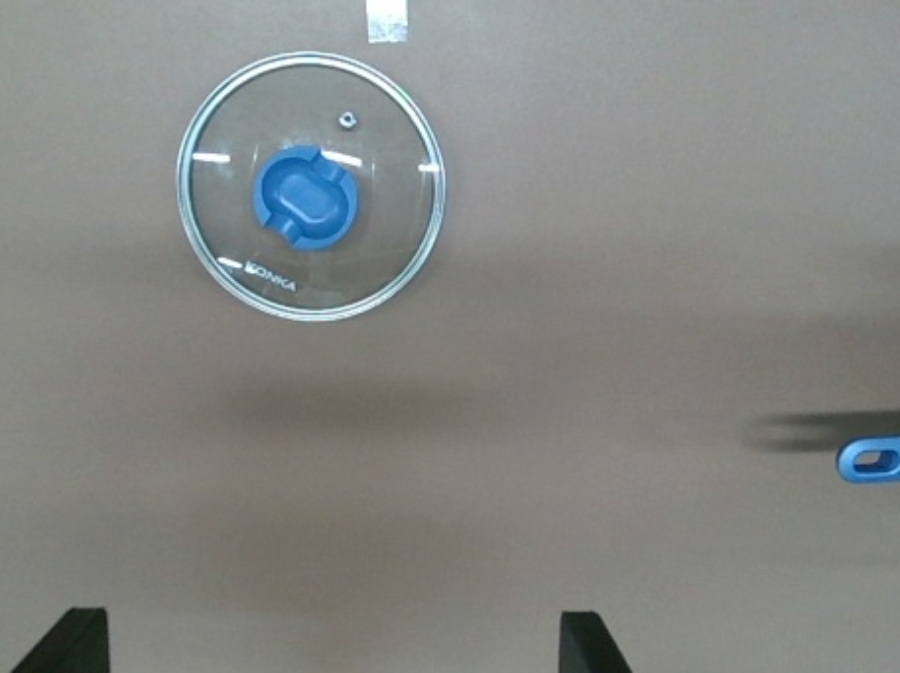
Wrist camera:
- How far off is the blue knob at [304, 191] from whoever took this picture? A rough figure will do.
- 45 centimetres
- Can the hand, opened 10 centimetres, get around the blue knob at [304, 191]? True or false?
- true
